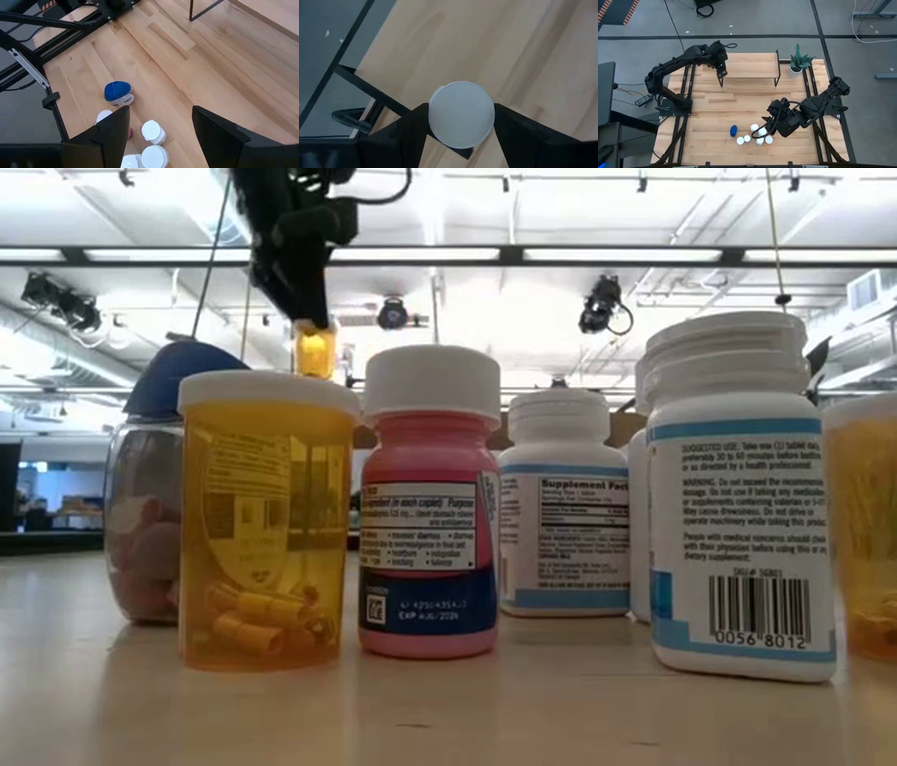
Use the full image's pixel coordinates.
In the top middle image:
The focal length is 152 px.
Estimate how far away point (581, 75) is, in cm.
31.2
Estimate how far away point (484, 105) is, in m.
0.10
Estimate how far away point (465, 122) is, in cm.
9.6
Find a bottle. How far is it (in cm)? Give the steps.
Pixel: (461, 114)
Edge pixels: (461, 81), (461, 149)
Span in the image = 149 − 81 = 68 px
True span ≈ 4.3 cm
Distance from the camera = focal length × true span ÷ span in the image = 152 × 4.3 ÷ 68 = 9.6 cm
